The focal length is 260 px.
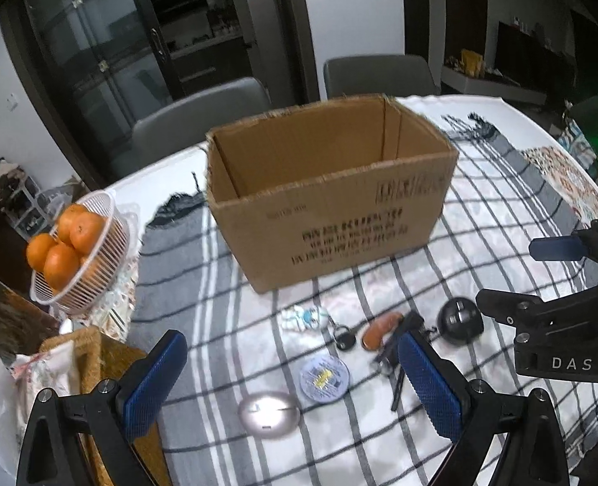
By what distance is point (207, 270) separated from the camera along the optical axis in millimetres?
340

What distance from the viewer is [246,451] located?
0.20 meters

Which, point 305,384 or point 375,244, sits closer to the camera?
point 305,384

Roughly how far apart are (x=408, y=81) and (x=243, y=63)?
8.997 ft

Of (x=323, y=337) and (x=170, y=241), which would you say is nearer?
(x=323, y=337)

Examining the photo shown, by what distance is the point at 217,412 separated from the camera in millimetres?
227

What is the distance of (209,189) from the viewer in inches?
7.91

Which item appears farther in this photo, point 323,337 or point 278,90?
point 278,90

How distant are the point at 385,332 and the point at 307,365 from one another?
0.09 m

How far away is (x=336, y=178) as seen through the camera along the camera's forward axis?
0.19m

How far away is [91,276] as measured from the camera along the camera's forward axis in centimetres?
30.8

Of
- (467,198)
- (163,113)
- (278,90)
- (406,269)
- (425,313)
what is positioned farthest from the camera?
(278,90)

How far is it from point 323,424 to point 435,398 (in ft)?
0.62

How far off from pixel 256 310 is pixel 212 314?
0.195 ft

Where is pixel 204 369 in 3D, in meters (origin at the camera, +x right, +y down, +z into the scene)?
(-0.110, 0.146, 0.259)

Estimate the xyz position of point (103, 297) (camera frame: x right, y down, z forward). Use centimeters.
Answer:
(-33.5, 8.8, 34.1)

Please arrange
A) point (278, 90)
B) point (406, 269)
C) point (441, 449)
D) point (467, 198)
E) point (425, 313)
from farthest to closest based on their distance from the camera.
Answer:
point (278, 90)
point (467, 198)
point (406, 269)
point (425, 313)
point (441, 449)

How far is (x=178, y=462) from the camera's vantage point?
7.40 inches

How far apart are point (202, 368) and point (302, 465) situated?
0.16 metres

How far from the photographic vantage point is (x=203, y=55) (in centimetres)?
228.1

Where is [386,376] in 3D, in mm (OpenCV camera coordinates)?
(93, 138, 231)

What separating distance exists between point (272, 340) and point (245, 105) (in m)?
0.54

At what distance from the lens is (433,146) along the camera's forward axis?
0.23 meters
